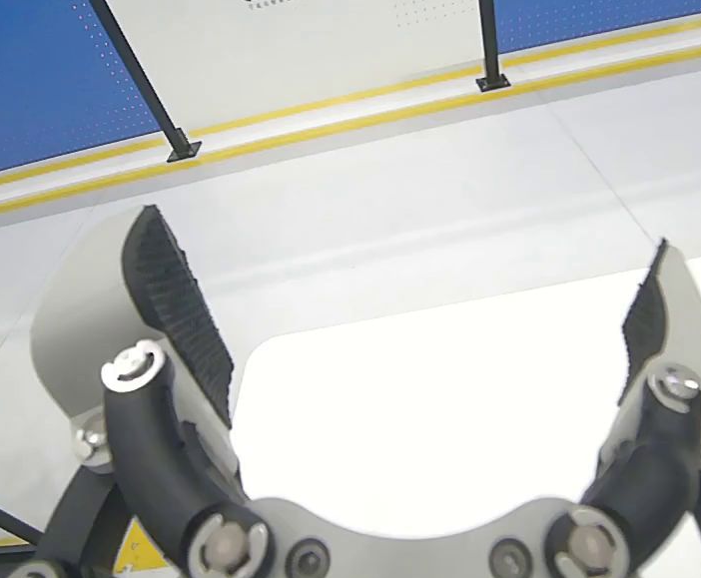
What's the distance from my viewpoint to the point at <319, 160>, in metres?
The camera is 1.90 m from the point at <319, 160>.
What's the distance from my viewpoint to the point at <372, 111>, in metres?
The camera is 2.00 m from the point at <372, 111>.
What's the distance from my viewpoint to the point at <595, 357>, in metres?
The camera is 0.39 m from the point at <595, 357>.
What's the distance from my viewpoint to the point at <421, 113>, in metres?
The camera is 1.91 m from the point at <421, 113>.
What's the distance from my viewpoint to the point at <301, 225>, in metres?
The camera is 1.68 m from the point at <301, 225>.
